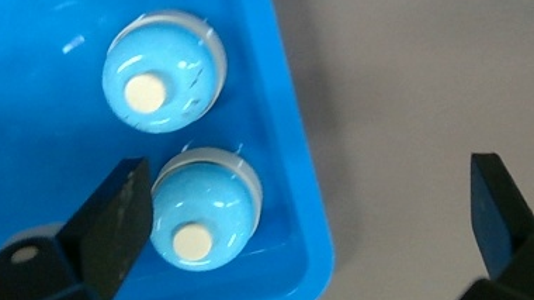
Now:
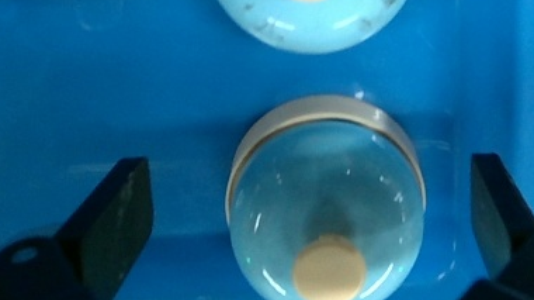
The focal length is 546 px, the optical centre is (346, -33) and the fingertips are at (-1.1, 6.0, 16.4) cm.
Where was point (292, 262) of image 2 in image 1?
[174, 242]
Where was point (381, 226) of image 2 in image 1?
[220, 216]
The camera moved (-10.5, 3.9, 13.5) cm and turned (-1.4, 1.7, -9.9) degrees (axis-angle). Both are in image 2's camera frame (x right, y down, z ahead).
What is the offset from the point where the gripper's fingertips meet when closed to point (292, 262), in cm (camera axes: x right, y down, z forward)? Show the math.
Match in image 1: (174, 242)
Lens distortion: small
Corrected for the turn = (174, 242) rotated by (1.4, -1.7, 9.9) degrees = (114, 194)
Parallax in x = 114 - 292 = -178 px
Pixels from centre = 114 - 346 = -232 px
Depth = (focal length * move right - pixels from centre * move ahead) / parallax = (546 * (-10.5) - (-232) * 13.5) / (-178) = (-5733 - (-3132)) / (-178) = -2601 / (-178) = 14.6 cm
Right of the camera = (x - centre x) * depth / focal length = (292 - 346) * 14.6 / 546 = -1.4 cm
Down from the camera = (y - centre y) * depth / focal length = (262 - (-33)) * 14.6 / 546 = 7.9 cm
Offset = (right, down, depth) - fingertips = (-1.4, 7.9, 14.6) - (-1.1, 6.0, 16.4) = (-0.3, 1.9, -1.8) cm
Would the fingertips close on that exact spot? maybe
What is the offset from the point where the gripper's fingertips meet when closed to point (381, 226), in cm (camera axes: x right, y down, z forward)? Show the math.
Match in image 1: (220, 216)
Lens distortion: small
Corrected for the turn = (220, 216) rotated by (1.4, -1.7, 9.9) degrees = (164, 176)
Parallax in x = 164 - 381 = -217 px
Pixels from centre = 164 - 346 = -182 px
Depth = (focal length * move right - pixels from centre * move ahead) / parallax = (546 * (-10.5) - (-182) * 13.5) / (-217) = (-5733 - (-2457)) / (-217) = -3276 / (-217) = 15.1 cm
Right of the camera = (x - centre x) * depth / focal length = (381 - 346) * 15.1 / 546 = 1.0 cm
Down from the camera = (y - centre y) * depth / focal length = (226 - (-33)) * 15.1 / 546 = 7.2 cm
Offset = (right, down, depth) - fingertips = (1.0, 7.2, 15.1) - (-1.1, 6.0, 16.4) = (2.1, 1.2, -1.3) cm
Would the fingertips close on that exact spot? maybe
